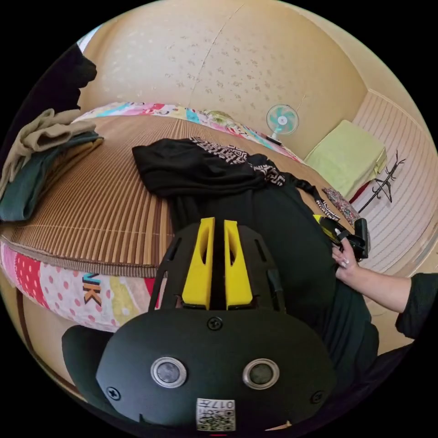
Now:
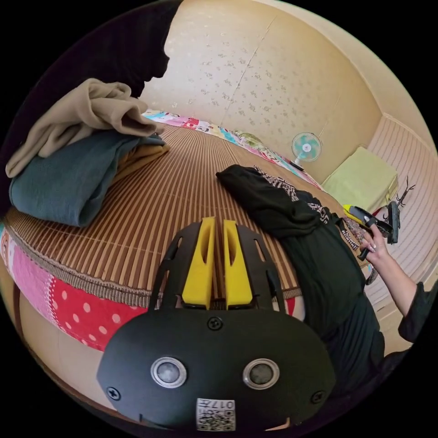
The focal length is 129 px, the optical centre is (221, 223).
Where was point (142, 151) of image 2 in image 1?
[70, 152]
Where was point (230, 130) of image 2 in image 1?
[198, 109]
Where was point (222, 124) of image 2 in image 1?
[190, 105]
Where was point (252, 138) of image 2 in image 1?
[221, 115]
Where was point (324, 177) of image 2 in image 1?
[307, 152]
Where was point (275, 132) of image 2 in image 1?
[248, 108]
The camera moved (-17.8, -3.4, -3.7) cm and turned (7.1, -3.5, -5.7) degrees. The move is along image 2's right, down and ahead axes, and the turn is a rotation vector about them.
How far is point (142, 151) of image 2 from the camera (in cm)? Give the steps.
Same point in image 1: (70, 152)
Lens distortion: too large to triangulate
Estimated depth ≈ 23.5 cm
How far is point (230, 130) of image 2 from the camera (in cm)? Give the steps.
Same point in image 1: (198, 109)
Lens distortion: too large to triangulate
Estimated depth ≈ 140.4 cm
